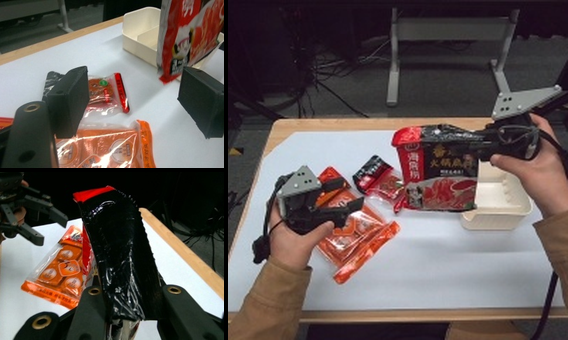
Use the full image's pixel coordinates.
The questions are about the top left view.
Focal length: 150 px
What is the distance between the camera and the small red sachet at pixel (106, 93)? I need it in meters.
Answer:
0.289 meters
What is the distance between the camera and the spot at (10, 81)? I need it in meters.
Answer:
0.333 meters
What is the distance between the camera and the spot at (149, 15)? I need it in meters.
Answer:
0.452 meters
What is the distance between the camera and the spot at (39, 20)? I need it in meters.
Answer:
1.969 meters
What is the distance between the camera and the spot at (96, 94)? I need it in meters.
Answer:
0.288 meters
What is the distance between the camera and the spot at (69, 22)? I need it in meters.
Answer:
1.970 meters
